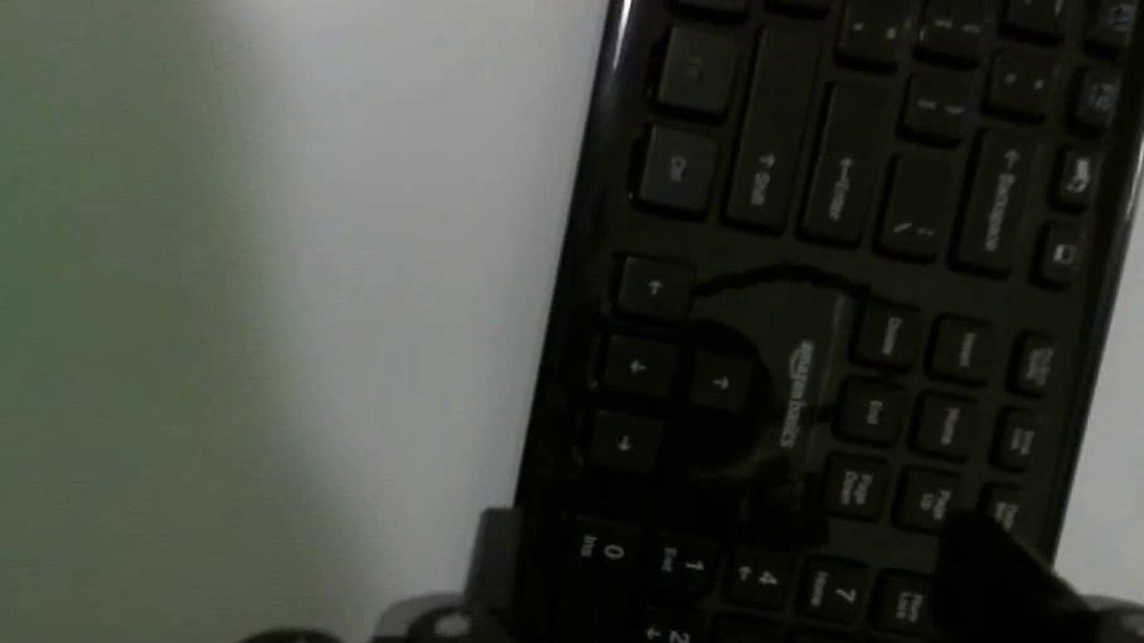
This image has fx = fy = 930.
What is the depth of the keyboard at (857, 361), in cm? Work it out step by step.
True size: about 13.4 cm
Edge pixels: (553, 303), (1087, 405)
Apparent size = sqrt((1087 - 553)^2 + (405 - 303)^2) = 544 px
Distance = focal length * true size / apparent size = 930 * 13.4 / 544 = 22.9 cm
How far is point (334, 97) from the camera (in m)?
0.229
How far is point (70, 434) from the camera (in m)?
0.232
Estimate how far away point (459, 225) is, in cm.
23.4
